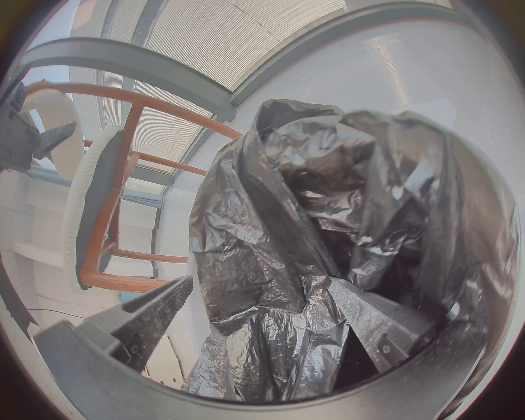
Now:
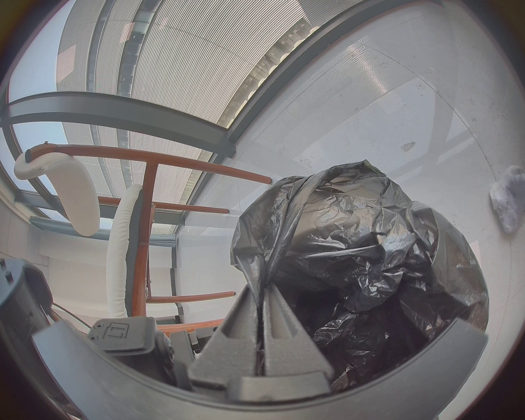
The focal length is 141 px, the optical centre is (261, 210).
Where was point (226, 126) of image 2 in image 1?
[231, 89]
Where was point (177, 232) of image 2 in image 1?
[165, 193]
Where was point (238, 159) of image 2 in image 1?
[236, 124]
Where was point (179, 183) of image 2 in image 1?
[173, 142]
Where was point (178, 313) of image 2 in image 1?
[153, 275]
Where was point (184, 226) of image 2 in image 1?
[173, 189]
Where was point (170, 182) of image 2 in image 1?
[165, 139]
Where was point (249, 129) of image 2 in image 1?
[255, 96]
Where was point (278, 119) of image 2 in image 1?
[286, 89]
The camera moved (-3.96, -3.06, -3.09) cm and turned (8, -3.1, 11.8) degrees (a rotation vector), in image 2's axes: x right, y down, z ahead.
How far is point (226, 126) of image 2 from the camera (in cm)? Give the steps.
Same point in image 1: (231, 89)
Lens distortion: too large to triangulate
Depth ≈ 76.1 cm
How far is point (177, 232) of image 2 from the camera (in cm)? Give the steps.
Same point in image 1: (165, 193)
Lens distortion: too large to triangulate
Depth ≈ 194.3 cm
